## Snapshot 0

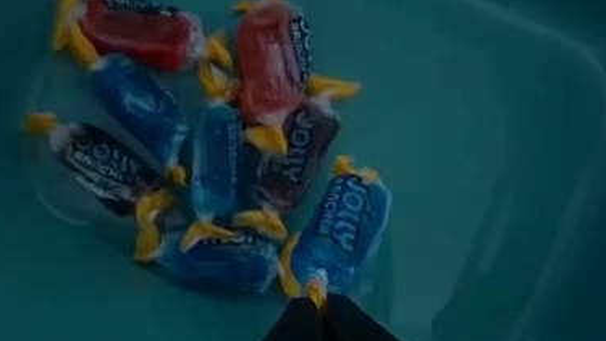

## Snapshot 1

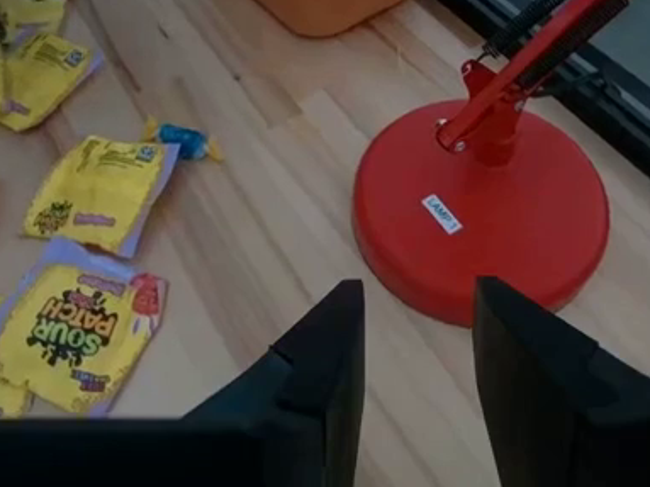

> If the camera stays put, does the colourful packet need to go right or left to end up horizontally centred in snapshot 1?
right
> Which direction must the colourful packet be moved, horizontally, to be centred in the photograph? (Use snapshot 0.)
right
